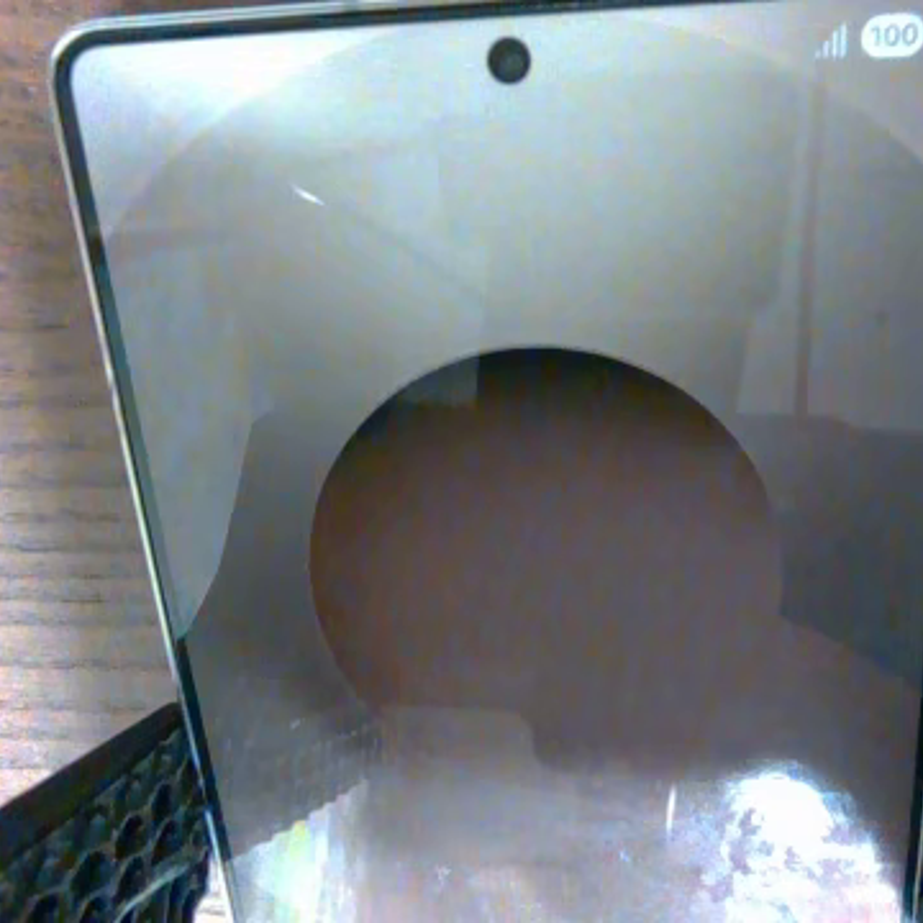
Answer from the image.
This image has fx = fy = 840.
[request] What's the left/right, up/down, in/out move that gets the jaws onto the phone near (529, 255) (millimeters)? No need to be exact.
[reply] 3 mm to the left; 56 mm up; 6 mm forward
